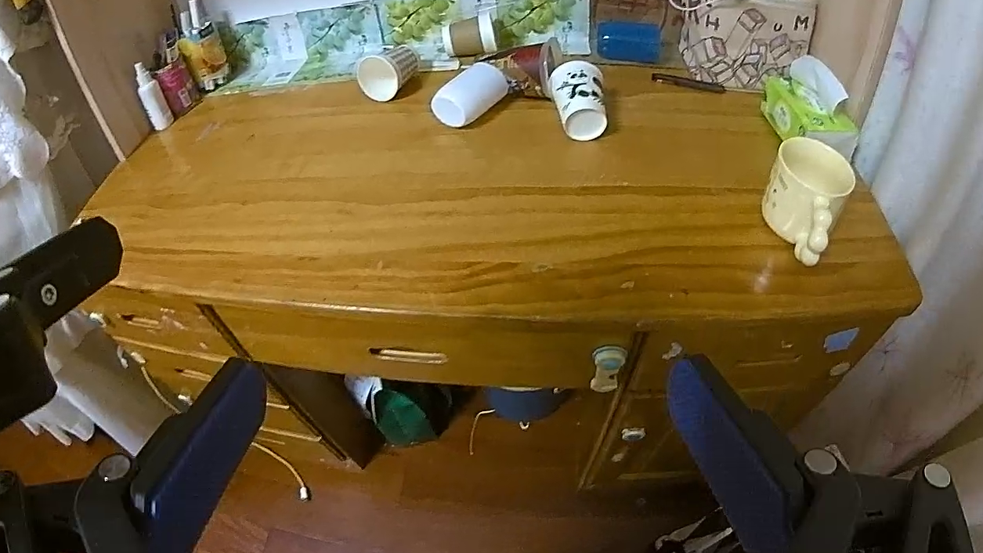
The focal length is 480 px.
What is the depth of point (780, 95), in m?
0.52
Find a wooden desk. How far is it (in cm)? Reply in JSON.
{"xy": [461, 215], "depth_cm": 49.7}
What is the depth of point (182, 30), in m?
0.72
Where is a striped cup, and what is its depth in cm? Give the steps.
Pixel: (387, 73)
Edge pixels: (359, 87), (419, 58)
Size in pixels = sqrt((419 - 359)**2 + (87 - 58)**2) = 67 px
True size ~ 10.0 cm
Depth = focal length * true size / size in pixels = 480 * 10.0 / 67 = 71.6 cm
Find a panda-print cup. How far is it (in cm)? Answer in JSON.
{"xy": [580, 99], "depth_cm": 53.9}
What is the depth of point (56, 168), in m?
0.60
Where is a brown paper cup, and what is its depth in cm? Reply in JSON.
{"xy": [471, 33], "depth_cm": 71.6}
